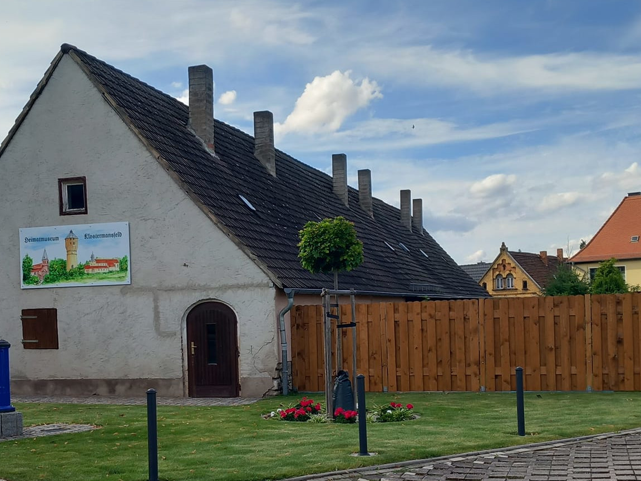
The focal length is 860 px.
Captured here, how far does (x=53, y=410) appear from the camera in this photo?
17354mm

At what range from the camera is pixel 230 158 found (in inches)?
1009

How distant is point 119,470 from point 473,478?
158 inches

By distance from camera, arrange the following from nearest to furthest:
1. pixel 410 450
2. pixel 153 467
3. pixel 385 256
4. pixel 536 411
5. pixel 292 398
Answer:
pixel 153 467, pixel 410 450, pixel 536 411, pixel 292 398, pixel 385 256

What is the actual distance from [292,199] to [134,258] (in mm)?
8633

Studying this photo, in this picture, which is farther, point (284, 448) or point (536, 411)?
point (536, 411)

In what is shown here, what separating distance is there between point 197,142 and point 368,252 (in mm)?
8526

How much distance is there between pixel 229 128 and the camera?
29.1m

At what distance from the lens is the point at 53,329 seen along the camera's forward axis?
2083 centimetres

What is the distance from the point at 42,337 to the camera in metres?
20.9

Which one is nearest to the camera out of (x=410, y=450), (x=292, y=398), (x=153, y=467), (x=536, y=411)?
(x=153, y=467)

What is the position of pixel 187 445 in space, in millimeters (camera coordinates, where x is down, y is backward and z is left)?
(2815, -11779, 1827)

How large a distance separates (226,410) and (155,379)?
3997 millimetres

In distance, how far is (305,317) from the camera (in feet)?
66.3

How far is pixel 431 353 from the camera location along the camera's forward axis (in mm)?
19902

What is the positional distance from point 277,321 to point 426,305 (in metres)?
3.49

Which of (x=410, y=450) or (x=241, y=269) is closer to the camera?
(x=410, y=450)

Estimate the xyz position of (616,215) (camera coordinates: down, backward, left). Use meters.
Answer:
(-2.07, -71.48, -24.19)

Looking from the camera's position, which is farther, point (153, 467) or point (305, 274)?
point (305, 274)

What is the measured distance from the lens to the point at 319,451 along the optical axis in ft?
35.3

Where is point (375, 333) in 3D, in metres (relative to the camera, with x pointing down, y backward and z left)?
(2.16, -20.16, -1.29)

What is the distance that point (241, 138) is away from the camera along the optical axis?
29.3m

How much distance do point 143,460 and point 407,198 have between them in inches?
1403
